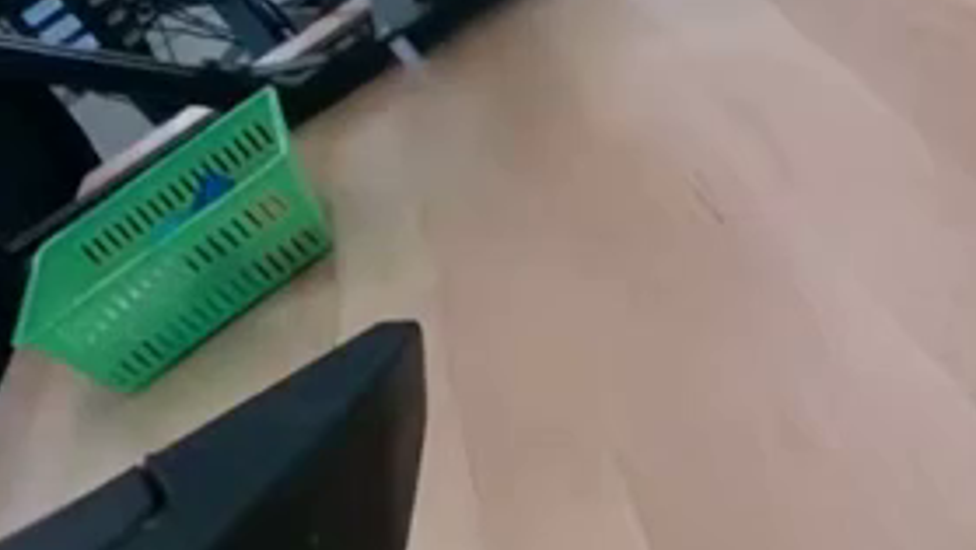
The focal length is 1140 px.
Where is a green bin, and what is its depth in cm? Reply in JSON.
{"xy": [201, 232], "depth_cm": 52.0}
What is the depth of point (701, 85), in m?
0.489
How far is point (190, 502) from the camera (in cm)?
6.9
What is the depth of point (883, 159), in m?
0.385
